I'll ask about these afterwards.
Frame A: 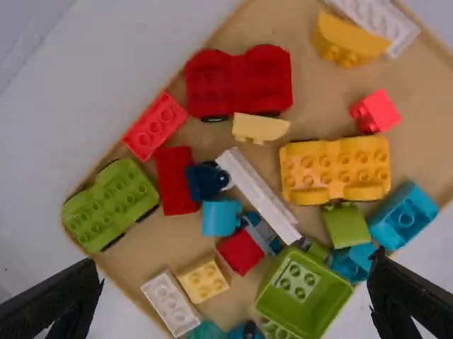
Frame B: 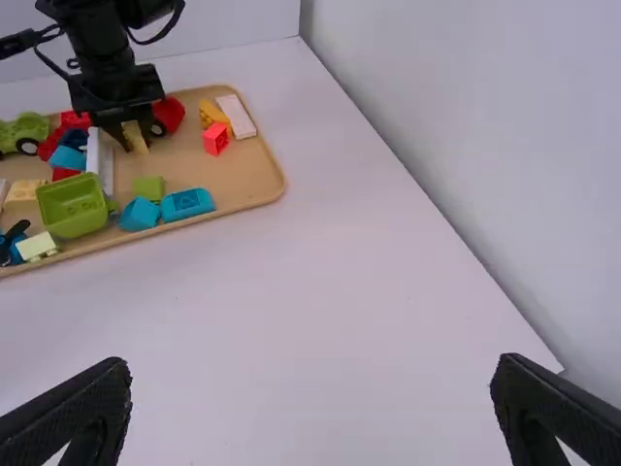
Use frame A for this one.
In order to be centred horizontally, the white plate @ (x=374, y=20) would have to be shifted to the left.
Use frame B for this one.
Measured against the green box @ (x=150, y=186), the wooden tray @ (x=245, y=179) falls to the right in the image.
